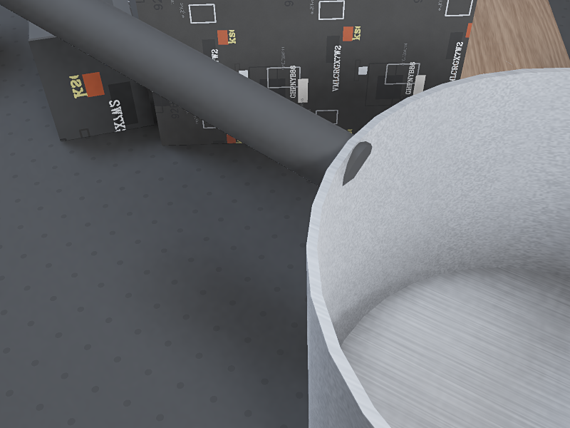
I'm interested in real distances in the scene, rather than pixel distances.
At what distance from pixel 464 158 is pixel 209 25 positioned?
0.16 m

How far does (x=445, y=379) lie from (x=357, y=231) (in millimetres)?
81

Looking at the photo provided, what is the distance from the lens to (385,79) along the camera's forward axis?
0.37 metres

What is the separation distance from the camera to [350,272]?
0.834 ft

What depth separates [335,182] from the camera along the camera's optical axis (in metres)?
0.20

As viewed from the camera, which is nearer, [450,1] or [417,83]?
[450,1]

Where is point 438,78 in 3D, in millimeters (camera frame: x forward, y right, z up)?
(371, 92, 81)

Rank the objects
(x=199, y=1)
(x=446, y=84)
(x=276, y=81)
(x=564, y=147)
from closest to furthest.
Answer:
(x=446, y=84)
(x=564, y=147)
(x=199, y=1)
(x=276, y=81)

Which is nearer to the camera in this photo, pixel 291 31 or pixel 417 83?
pixel 291 31

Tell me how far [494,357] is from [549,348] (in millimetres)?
26

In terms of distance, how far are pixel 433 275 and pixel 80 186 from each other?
0.690 ft

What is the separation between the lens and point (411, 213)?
0.885ft

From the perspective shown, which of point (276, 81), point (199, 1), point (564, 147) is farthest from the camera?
point (276, 81)

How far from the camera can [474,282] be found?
0.31m

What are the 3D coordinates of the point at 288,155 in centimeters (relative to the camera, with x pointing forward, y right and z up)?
(21.4, 0.1, 2.0)

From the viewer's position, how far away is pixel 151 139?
0.40 metres

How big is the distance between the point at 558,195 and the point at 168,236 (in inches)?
7.77

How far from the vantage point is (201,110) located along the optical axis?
0.23 metres

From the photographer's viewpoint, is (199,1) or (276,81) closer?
(199,1)

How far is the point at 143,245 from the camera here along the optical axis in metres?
0.33

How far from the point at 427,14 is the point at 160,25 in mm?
147

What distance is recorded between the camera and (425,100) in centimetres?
23.0

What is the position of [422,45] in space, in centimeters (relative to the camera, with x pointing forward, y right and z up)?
(35.5, 7.9, 9.7)
